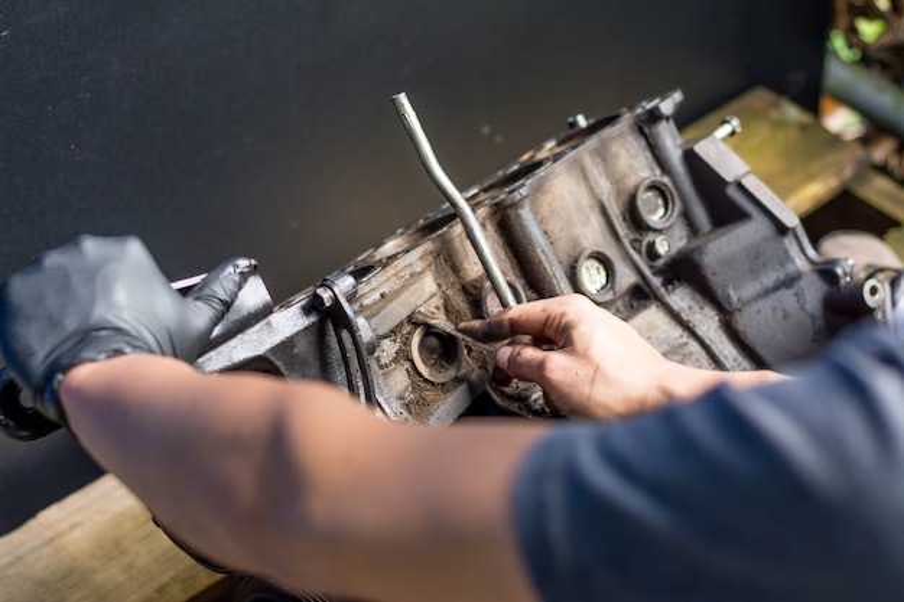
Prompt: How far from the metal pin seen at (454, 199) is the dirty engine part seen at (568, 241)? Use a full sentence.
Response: From the dirty engine part seen at (568, 241) to the metal pin seen at (454, 199) it is 10.9cm.

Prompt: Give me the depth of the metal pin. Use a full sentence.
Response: The distance from the camera to the metal pin is 89.4cm.

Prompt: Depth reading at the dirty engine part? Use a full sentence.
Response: From where the picture was taken, the dirty engine part is about 96.4cm away.

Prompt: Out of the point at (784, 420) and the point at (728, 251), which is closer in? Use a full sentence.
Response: Comparing the point at (784, 420) and the point at (728, 251), the smaller distance from the camera belongs to the point at (784, 420).

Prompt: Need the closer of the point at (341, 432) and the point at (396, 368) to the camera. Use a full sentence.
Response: Measured from the camera, the closer of the point at (341, 432) and the point at (396, 368) is the point at (341, 432).

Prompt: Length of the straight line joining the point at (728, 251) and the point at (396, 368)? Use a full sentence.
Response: As the crow flies, the point at (728, 251) to the point at (396, 368) is 27.5cm.

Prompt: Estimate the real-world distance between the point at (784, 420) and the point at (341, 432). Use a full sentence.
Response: Measured in 3D, the distance from the point at (784, 420) to the point at (341, 432) is 19.9cm.

